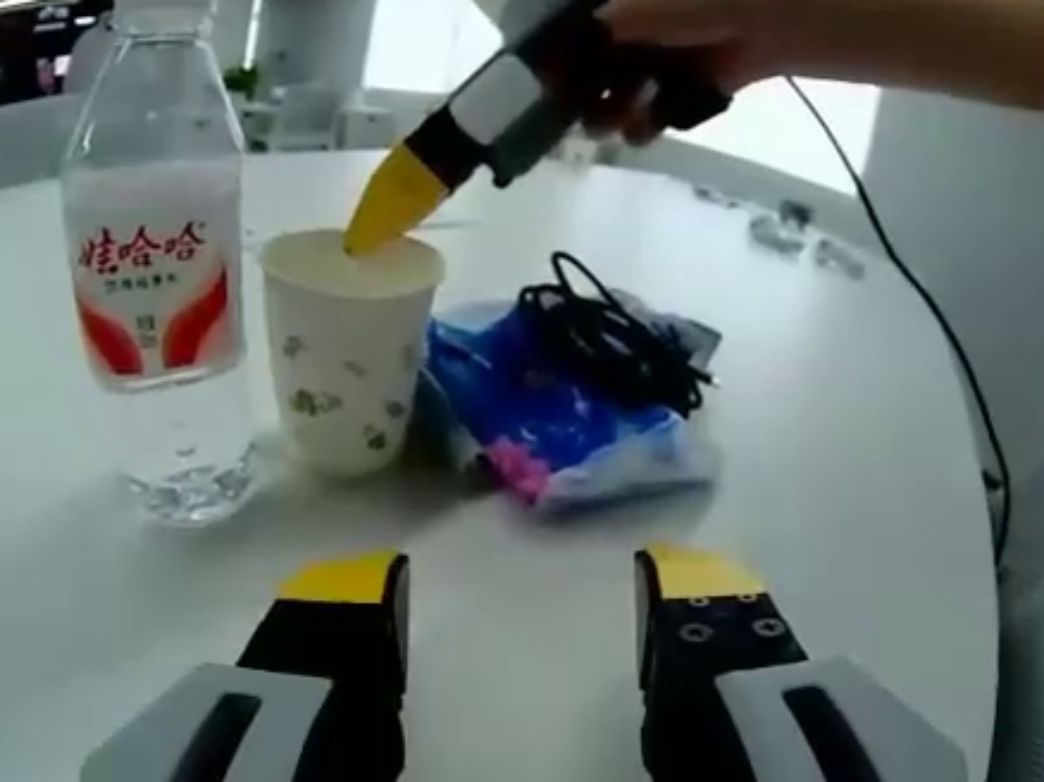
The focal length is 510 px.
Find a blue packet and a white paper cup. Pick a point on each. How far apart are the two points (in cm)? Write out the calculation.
Blue packet: pixel (580, 425), depth ≈ 19.8 cm
White paper cup: pixel (344, 356), depth ≈ 15.1 cm
Difference across the image ≈ 8.5 cm
Depth difference = 19.8 − 15.1 = 4.7 cm
Total distance = √(difference across the image² + depth difference²) = √(8.5² + 4.7²) = 9.7 cm
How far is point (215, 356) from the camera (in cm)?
12.5
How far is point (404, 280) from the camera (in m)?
0.187
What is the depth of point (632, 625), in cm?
14.2
